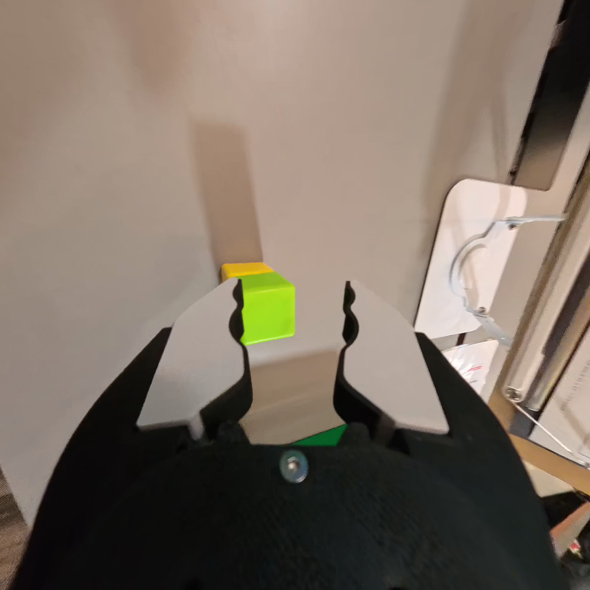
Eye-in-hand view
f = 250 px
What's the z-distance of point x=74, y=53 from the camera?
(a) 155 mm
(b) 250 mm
a
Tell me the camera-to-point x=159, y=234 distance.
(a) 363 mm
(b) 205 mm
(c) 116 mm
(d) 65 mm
b
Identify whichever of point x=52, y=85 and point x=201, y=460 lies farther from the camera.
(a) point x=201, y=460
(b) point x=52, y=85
b
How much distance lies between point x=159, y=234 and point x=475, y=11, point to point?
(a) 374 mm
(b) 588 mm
a
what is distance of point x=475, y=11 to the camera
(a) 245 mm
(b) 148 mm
a
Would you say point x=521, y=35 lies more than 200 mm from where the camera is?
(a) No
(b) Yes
b
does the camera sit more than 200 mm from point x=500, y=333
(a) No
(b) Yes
b
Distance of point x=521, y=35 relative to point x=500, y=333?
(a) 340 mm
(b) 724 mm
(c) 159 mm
a
